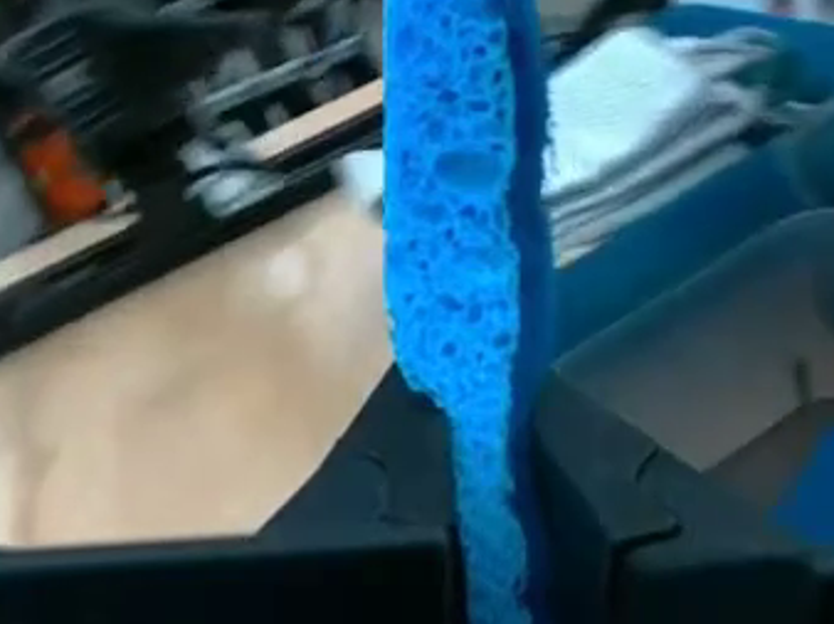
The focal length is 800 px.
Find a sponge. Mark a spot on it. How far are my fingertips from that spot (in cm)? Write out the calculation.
Where the fingertips would meet: at (484, 381), depth ≈ 10.9 cm
Sponge: at (465, 67), depth ≈ 8.6 cm
Forward = object depth - fingertip depth = 8.6 - 10.9 = -2.3 cm
Right of the fingertips ≈ -0.4 cm
Down from the fingertips ≈ -3.8 cm
Straight-line distance = √(forward² + right² + down²) = √((-2.3)² + (-0.4)² + (-3.8)²) = 4.5 cm
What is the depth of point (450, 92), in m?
0.086
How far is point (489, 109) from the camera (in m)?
0.086
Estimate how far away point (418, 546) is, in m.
0.036
